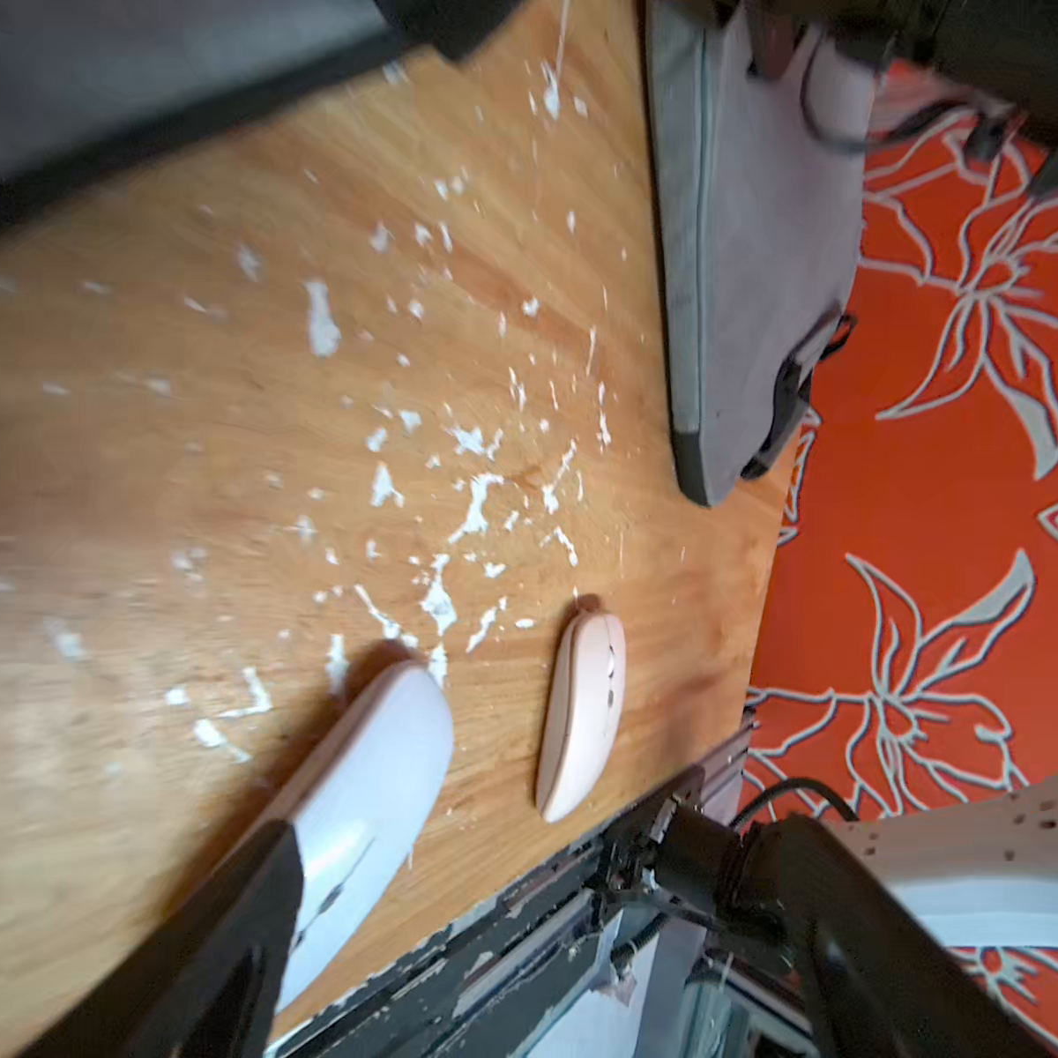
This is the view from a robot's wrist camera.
longest dimension the pink mouse at (583, 715)
111 millimeters.
how far away is the white mouse at (374, 787) from the camera in this shot
193 millimeters.
